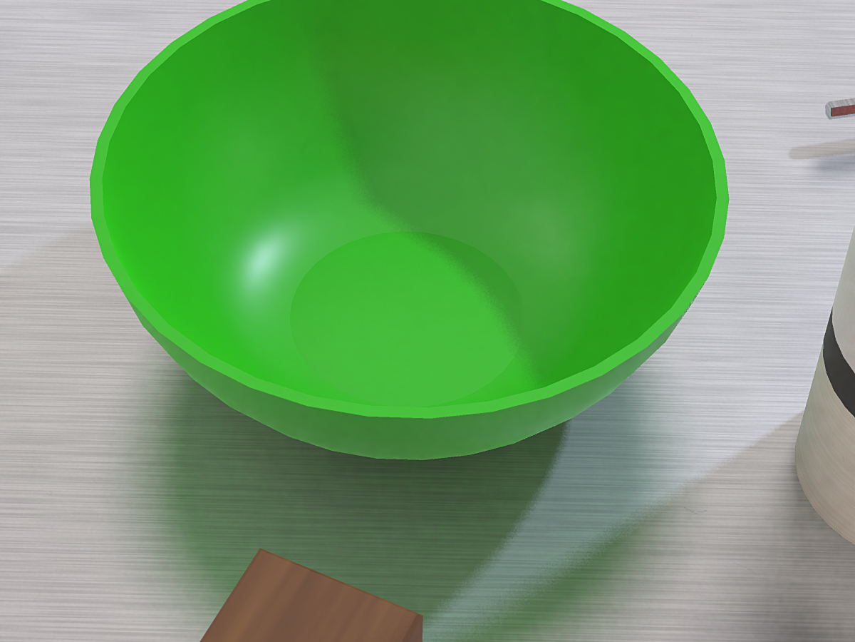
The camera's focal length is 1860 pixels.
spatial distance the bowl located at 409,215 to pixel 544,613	12.9cm.
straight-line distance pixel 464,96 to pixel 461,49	1.3cm.
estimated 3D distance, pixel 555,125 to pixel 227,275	9.8cm.
